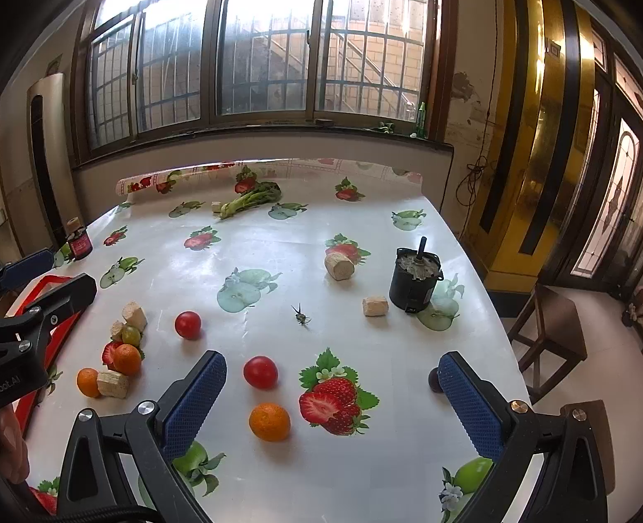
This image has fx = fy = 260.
Operator: Depth to the lone mandarin at pixel (269, 422), please.
Robot: ~16.8 centimetres
Operator: the black motor-like canister at pixel (414, 279) or the leafy vegetable at pixel (250, 199) nearer to camera
Robot: the black motor-like canister
Operator: Okay, the surface at (184, 409) versus the surface at (155, 150): which one's closer to the camera?
Robot: the surface at (184, 409)
Operator: Is the surface at (288, 315) more distant from the camera than 69 centimetres?
Robot: no
Operator: What is the depth separation between the surface at (181, 264) and the surface at (208, 128), the farther of the two?
Robot: ~88.3 centimetres
